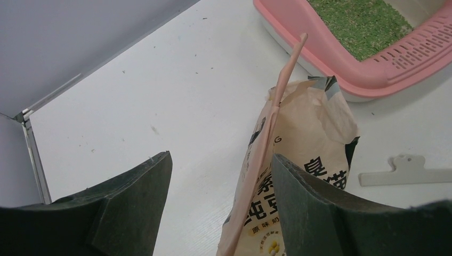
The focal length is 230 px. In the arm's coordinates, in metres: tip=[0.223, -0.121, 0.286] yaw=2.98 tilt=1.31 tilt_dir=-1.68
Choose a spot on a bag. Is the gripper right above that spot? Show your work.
Bag: at (311, 135)
Going straight down, the gripper lands at: (260, 203)
Gap right in the image ≈ 0.067 m
Gap up in the image ≈ 0.037 m
Image right, in the arm's axes = (cos(yaw), sin(yaw)) = (cos(2.98), sin(2.98)) = (-0.987, 0.161)
Image up, in the arm's axes = (-sin(yaw), cos(yaw)) = (-0.161, -0.987)
Move = gap right × image right + gap up × image up = 0.067 × (-0.987, 0.161) + 0.037 × (-0.161, -0.987) = (-0.072, -0.026) m
New position = tip + move = (0.223, -0.121) + (-0.072, -0.026) = (0.151, -0.147) m
Distance to move = √((-0.072)² + (-0.026)²) = 0.077 m
Lined up (within 0.02 m)? 0.077 ≥ 0.02, so no
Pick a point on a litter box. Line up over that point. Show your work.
Litter box: at (377, 77)
Going straight down, the gripper lands at: (260, 203)
Gap right in the image ≈ 0.192 m
Gap up in the image ≈ 0.170 m
Image right, in the arm's axes = (cos(yaw), sin(yaw)) = (cos(2.98), sin(2.98)) = (-0.987, 0.161)
Image up, in the arm's axes = (-sin(yaw), cos(yaw)) = (-0.161, -0.987)
Move = gap right × image right + gap up × image up = 0.192 × (-0.987, 0.161) + 0.170 × (-0.161, -0.987) = (-0.217, -0.137) m
New position = tip + move = (0.223, -0.121) + (-0.217, -0.137) = (0.006, -0.258) m
Distance to move = √((-0.217)² + (-0.137)²) = 0.257 m
Lined up to begin with (within 0.02 m)? 0.257 ≥ 0.02, so no
